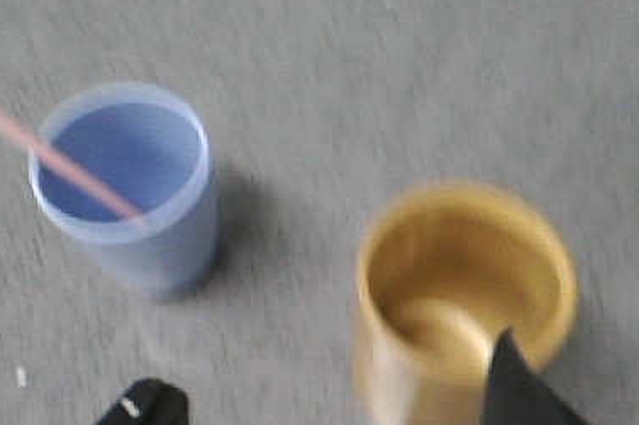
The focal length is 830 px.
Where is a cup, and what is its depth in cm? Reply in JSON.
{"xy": [133, 132], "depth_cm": 40.6}
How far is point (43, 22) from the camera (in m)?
0.55
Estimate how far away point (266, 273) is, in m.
0.46
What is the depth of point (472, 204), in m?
0.33
